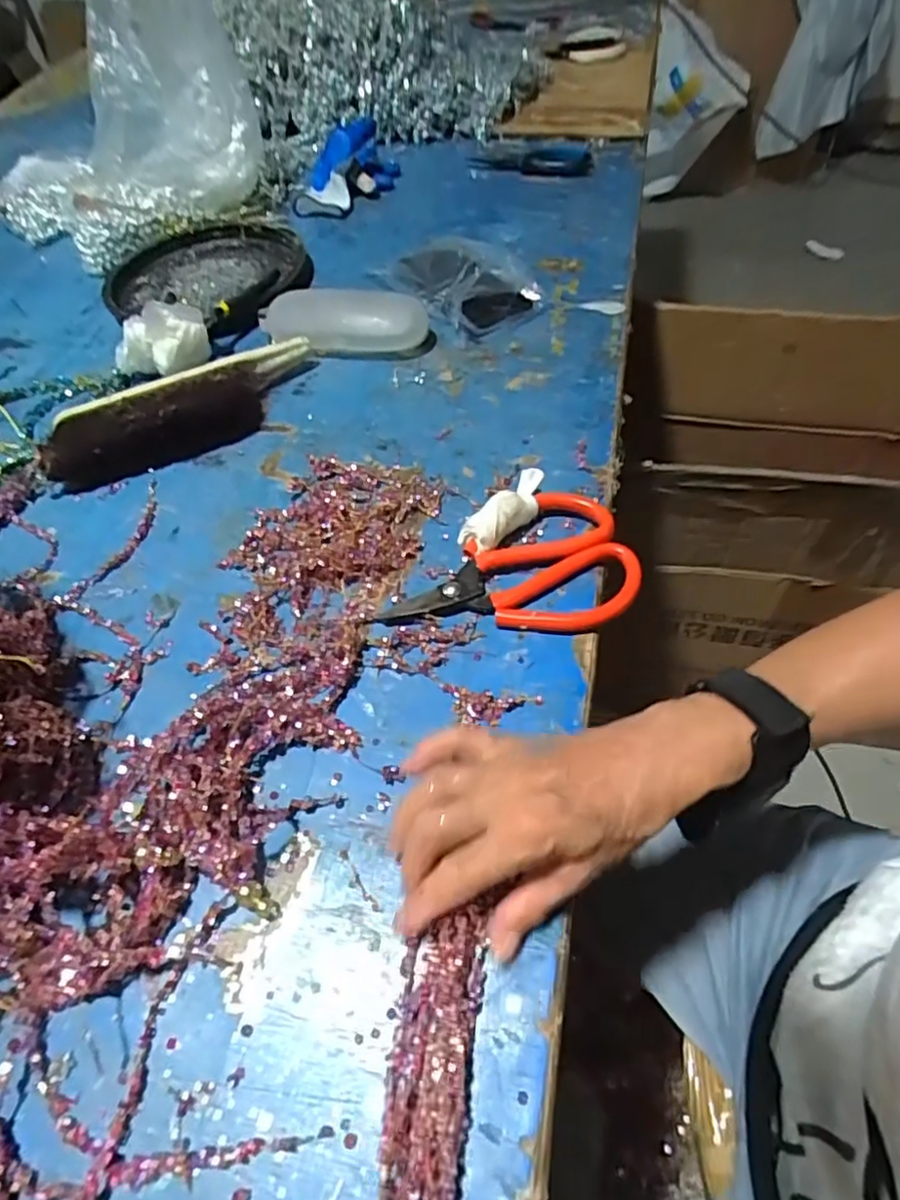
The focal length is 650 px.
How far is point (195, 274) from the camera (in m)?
0.725
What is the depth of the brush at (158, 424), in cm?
56.7
